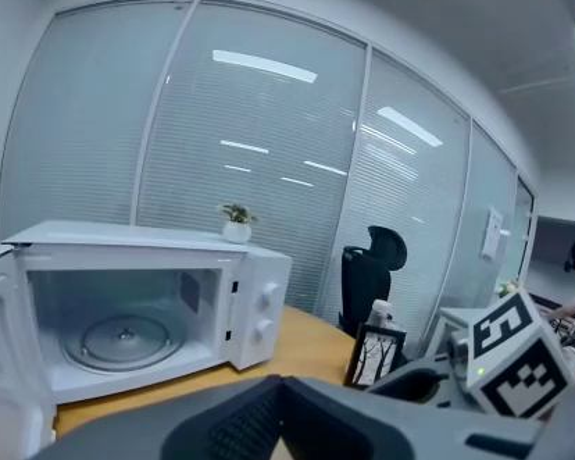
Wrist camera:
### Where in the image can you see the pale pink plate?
Pale pink plate not found

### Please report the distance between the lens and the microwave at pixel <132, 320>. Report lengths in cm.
Around 37.9 centimetres

